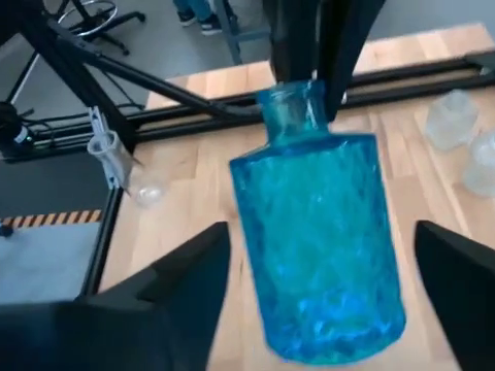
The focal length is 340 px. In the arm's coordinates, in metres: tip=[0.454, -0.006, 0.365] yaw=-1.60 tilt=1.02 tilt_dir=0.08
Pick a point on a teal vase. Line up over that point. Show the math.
Teal vase: at (319, 247)
Spot straight below the gripper: (320, 249)
Gap right in the picture ~ 0.000 m
Gap up in the picture ~ 0.001 m
Picture right, in the arm's axes = (cos(yaw), sin(yaw)) = (cos(-1.60), sin(-1.60)) = (-0.029, -1.000)
Picture up, in the arm's axes = (-sin(yaw), cos(yaw)) = (1.000, -0.029)
Move = gap right * picture right + gap up * picture up = 0.000 * (-0.029, -1.000) + 0.001 * (1.000, -0.029) = (0.001, 0.000) m
Target = tip + move = (0.454, -0.006) + (0.001, 0.000) = (0.455, -0.006) m
Length of the move = sqrt(0.001**2 + 0.000**2) = 0.001 m
Lined up before moving (within 0.02 m)? 0.001 < 0.02, so yes
